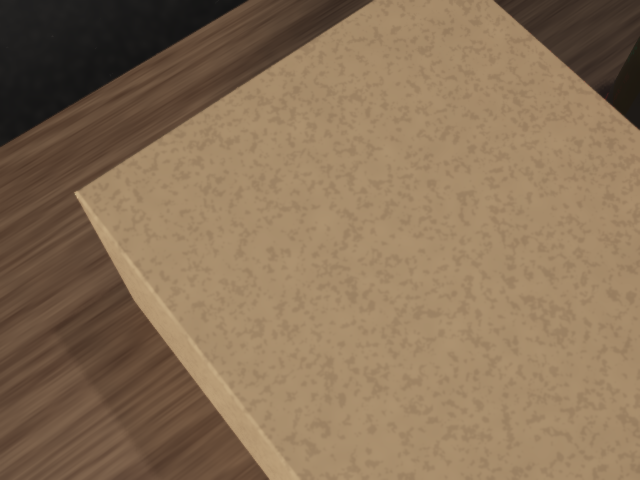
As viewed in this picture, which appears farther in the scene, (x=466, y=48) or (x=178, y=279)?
(x=466, y=48)

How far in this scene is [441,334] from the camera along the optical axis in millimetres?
207

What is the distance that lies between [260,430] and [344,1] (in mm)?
220

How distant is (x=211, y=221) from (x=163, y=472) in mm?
101

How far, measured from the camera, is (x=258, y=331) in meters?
0.207

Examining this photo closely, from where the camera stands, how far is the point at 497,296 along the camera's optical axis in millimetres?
211

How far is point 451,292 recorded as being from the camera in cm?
21.1

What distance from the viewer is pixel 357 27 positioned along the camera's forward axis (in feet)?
0.807

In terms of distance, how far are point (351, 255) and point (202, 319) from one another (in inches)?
1.63

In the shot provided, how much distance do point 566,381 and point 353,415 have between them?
0.172ft

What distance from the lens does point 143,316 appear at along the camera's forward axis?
297 mm

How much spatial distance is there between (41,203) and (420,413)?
7.22 inches

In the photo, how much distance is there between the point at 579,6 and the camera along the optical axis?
357 millimetres

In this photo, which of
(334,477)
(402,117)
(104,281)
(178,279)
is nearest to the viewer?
(334,477)

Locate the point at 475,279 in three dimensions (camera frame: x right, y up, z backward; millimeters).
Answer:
(40, -10, -213)

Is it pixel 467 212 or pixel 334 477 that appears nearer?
pixel 334 477

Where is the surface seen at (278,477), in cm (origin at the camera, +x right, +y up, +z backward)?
(-1.2, -6.7, -23.4)

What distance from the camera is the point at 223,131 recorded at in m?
0.231

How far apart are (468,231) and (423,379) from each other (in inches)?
1.66

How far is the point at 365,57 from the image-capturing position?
0.793 ft

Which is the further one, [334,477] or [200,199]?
[200,199]

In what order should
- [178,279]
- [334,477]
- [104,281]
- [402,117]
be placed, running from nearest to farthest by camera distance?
[334,477], [178,279], [402,117], [104,281]

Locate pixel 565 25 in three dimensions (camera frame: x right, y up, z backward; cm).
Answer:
(10.4, 9.1, -35.3)
